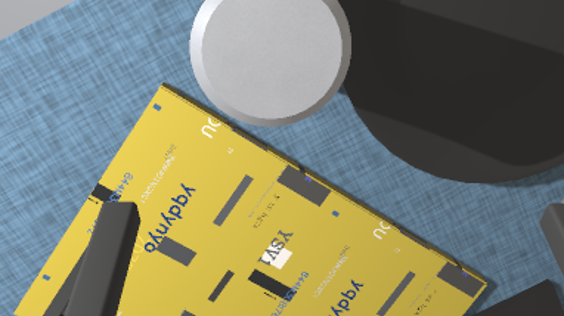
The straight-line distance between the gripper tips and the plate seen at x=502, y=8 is 0.232 m.
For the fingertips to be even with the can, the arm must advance 0.064 m.
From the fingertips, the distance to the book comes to 0.230 m.
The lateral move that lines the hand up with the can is 0.018 m left.
